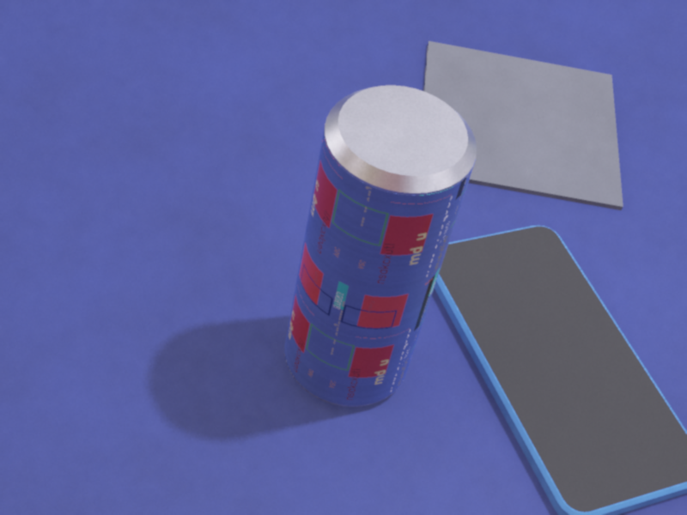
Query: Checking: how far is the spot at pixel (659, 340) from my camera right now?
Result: 0.524 metres
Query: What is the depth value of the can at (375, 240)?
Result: 0.395 metres
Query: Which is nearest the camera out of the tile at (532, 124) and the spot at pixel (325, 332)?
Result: the spot at pixel (325, 332)
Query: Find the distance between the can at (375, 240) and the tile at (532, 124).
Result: 0.239 metres
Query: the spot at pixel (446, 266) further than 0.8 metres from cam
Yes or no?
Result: no
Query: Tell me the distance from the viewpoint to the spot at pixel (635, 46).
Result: 0.671 metres
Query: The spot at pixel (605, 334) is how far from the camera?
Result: 0.511 metres
